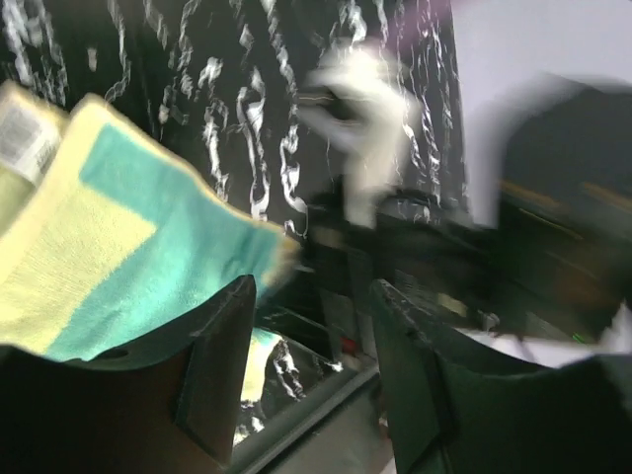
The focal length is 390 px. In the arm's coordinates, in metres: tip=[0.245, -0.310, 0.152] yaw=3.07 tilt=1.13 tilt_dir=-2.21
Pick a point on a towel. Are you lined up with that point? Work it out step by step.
Towel: pixel (121, 242)
Spot straight below the gripper: (151, 270)
Error right in the image ≈ -0.016 m
Error up in the image ≈ 0.017 m
Image right, in the arm's axes = (cos(yaw), sin(yaw)) = (cos(3.07), sin(3.07)) = (-0.997, 0.072)
Image up, in the arm's axes = (-sin(yaw), cos(yaw)) = (-0.072, -0.997)
Move = error right * image right + error up * image up = -0.016 * (-0.997, 0.072) + 0.017 * (-0.072, -0.997) = (0.015, -0.018) m
Target = tip + move = (0.245, -0.310) + (0.015, -0.018) = (0.260, -0.328) m
Length of the move = sqrt(0.015^2 + (-0.018)^2) = 0.023 m
Lined up (within 0.02 m)? 0.023 >= 0.02, so no
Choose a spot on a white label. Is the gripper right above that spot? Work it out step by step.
White label: pixel (30, 140)
Spot straight below the gripper: (151, 270)
Error right in the image ≈ -0.060 m
Error up in the image ≈ 0.071 m
Image right, in the arm's axes = (cos(yaw), sin(yaw)) = (cos(3.07), sin(3.07)) = (-0.997, 0.072)
Image up, in the arm's axes = (-sin(yaw), cos(yaw)) = (-0.072, -0.997)
Move = error right * image right + error up * image up = -0.060 * (-0.997, 0.072) + 0.071 * (-0.072, -0.997) = (0.055, -0.075) m
Target = tip + move = (0.245, -0.310) + (0.055, -0.075) = (0.300, -0.385) m
Length of the move = sqrt(0.055^2 + (-0.075)^2) = 0.093 m
Lined up (within 0.02 m)? 0.093 >= 0.02, so no
